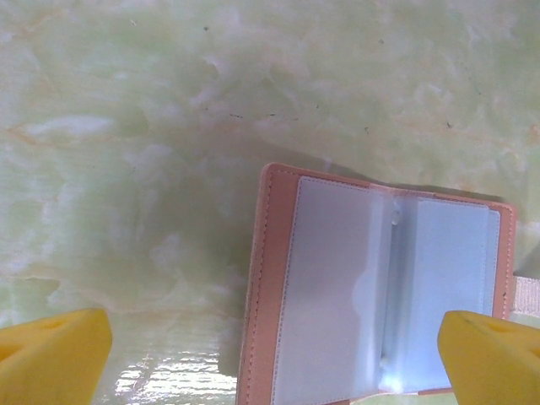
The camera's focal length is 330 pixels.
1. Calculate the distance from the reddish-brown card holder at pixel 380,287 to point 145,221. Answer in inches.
They're about 4.6 in apart.
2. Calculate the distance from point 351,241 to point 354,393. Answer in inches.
It comes to 3.0 in.
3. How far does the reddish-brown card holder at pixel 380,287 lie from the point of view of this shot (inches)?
Looks like 6.6 in.
